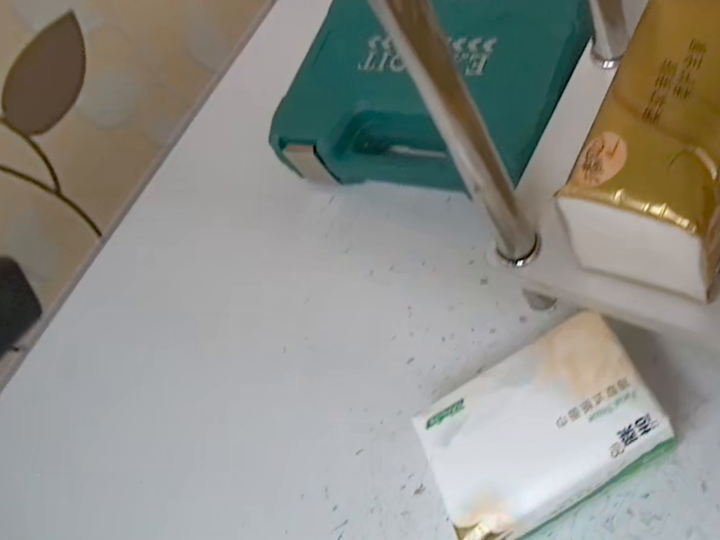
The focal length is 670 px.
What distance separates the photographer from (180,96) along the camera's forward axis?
84.1 centimetres

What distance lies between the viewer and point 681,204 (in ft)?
1.011

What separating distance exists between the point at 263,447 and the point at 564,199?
0.298 metres

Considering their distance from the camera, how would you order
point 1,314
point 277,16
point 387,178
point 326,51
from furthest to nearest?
1. point 277,16
2. point 326,51
3. point 387,178
4. point 1,314

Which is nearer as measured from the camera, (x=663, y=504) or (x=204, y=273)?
(x=663, y=504)

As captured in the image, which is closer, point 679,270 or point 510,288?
point 679,270

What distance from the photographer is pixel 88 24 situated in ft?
2.495

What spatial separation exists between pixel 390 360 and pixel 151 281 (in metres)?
0.259

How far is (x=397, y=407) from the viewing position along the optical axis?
489 mm

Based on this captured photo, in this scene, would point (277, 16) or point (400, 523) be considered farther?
point (277, 16)

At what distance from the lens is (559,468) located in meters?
0.360

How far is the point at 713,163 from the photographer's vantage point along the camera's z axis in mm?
313

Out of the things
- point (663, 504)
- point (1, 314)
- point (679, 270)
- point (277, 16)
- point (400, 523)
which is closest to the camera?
point (1, 314)

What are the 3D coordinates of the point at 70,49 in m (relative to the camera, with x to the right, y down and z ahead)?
(-0.262, -0.194, 0.753)

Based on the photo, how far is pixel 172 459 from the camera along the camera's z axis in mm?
558

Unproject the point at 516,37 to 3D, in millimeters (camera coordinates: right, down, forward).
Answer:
(128, -172, 533)

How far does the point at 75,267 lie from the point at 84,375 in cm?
18.6

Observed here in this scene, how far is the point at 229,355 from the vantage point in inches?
22.95

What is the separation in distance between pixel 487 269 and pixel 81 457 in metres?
0.356

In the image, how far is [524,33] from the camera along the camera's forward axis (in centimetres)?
53.3

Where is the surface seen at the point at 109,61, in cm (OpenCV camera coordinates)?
(-23.8, -19.4, 78.4)

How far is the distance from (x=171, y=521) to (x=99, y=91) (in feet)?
1.434

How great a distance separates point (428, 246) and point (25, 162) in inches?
16.35
